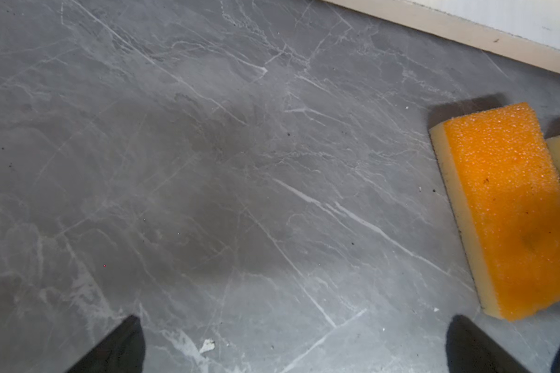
### On a round trip from its current spot to the rectangular orange-topped foam sponge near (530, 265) and back, does the gripper's outbound leg head left in the camera view?
[A] no
[B] yes
A

### If the gripper moved sideways into the rectangular orange-topped foam sponge, which side of the gripper, right or left, would lead into the contact, as the camera sees it?
[A] left
[B] right
B

